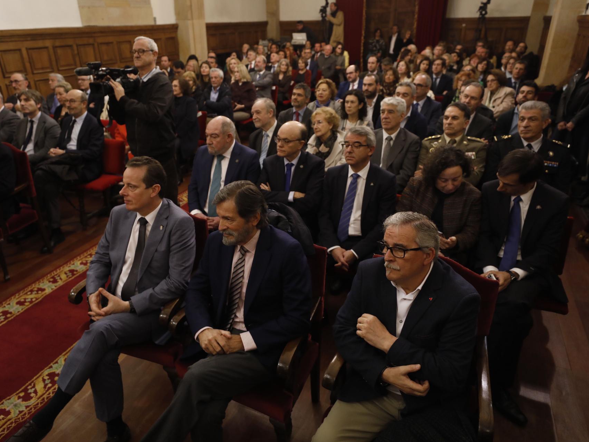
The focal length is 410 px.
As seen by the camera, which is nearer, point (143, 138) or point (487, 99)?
point (143, 138)

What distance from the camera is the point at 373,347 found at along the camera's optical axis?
5.98 feet

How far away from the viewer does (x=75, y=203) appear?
5178 millimetres

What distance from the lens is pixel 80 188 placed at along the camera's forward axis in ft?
14.2

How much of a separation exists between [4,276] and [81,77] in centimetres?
365

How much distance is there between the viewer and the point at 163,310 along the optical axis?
7.03ft

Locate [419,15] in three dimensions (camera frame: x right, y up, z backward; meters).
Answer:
(3.64, 5.99, -12.20)

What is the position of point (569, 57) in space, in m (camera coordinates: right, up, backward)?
(4.90, 2.92, -7.60)

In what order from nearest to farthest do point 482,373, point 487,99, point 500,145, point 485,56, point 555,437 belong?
point 482,373
point 555,437
point 500,145
point 487,99
point 485,56

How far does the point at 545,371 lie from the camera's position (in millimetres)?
2627

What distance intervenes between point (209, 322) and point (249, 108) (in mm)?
5894

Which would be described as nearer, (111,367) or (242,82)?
(111,367)

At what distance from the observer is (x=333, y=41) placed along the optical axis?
516 inches

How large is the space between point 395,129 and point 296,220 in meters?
1.86

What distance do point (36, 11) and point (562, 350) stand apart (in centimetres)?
808

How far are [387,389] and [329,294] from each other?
1578 mm

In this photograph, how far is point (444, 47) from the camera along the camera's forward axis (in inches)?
408

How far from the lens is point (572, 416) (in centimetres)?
233

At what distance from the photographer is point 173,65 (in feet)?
27.5

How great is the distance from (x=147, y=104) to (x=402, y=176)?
2272mm

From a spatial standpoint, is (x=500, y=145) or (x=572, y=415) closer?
(x=572, y=415)

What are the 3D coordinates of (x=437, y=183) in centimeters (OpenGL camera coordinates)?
(90, 24, -266)

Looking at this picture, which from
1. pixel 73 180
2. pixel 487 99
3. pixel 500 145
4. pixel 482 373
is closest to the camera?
pixel 482 373
